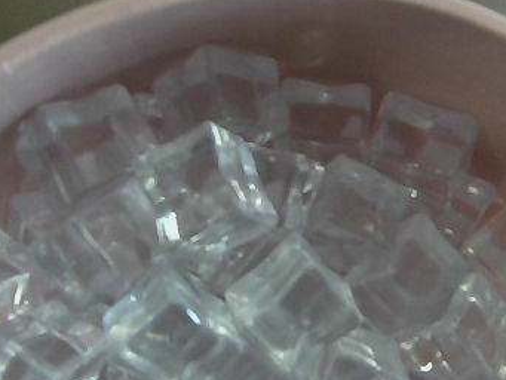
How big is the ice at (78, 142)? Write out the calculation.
True size ~ 2.9 cm
Edge pixels: (26, 167), (139, 114)
Size in pixels = sqrt((139 - 26)**2 + (167 - 114)**2) = 125 px
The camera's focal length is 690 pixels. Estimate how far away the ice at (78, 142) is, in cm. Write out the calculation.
Depth = focal length * true size / size in pixels = 690 * 2.9 / 125 = 16.0 cm
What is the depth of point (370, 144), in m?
0.176
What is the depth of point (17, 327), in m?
0.159
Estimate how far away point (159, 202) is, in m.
0.155
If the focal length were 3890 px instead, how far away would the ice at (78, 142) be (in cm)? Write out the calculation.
Depth = focal length * true size / size in pixels = 3890 * 2.9 / 125 = 90.2 cm
